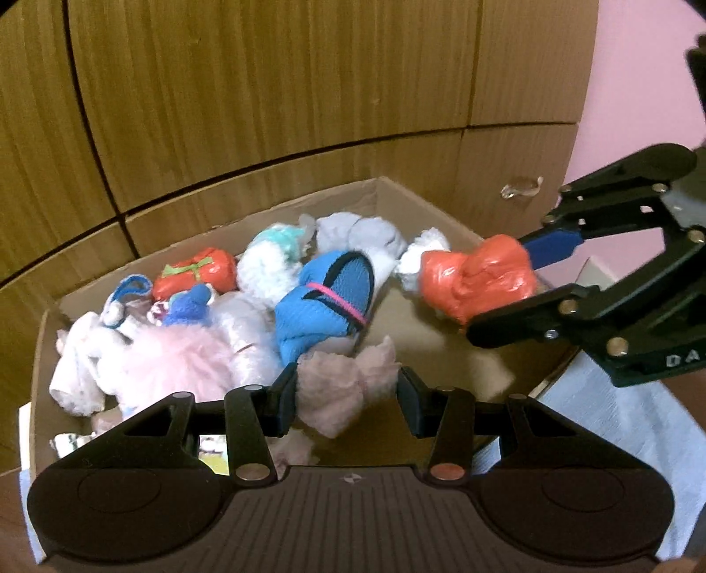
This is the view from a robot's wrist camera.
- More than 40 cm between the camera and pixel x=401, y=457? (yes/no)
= no
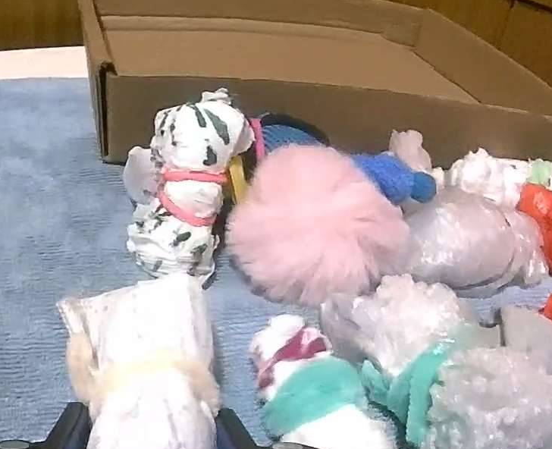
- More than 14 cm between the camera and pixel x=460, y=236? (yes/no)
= yes
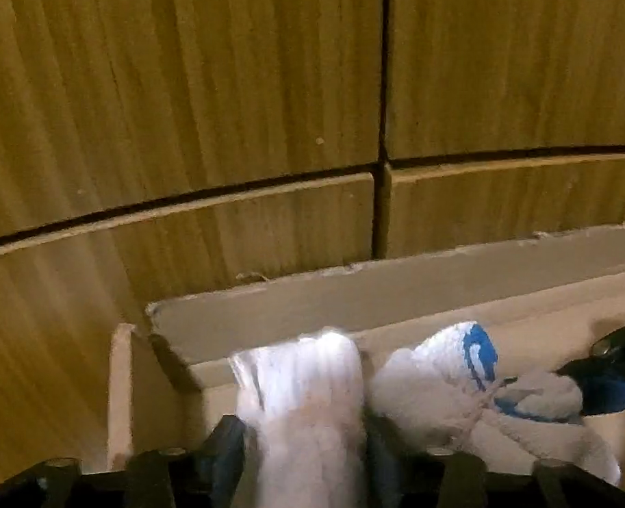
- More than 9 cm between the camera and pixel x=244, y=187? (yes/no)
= yes
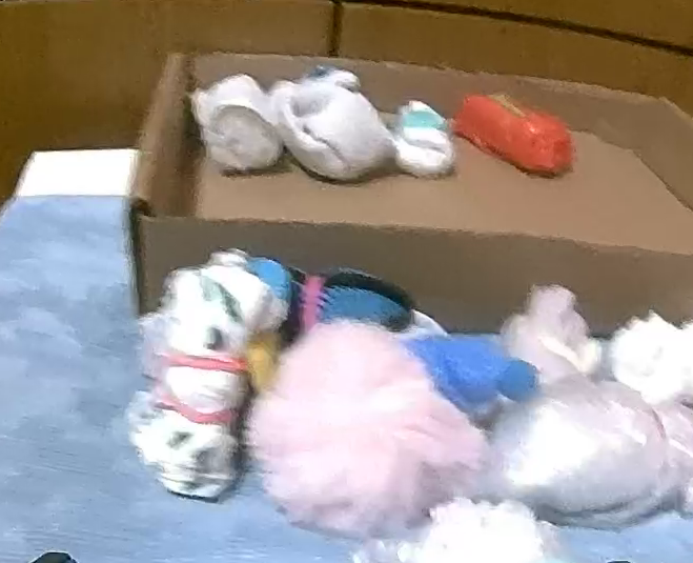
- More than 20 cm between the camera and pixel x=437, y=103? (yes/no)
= yes
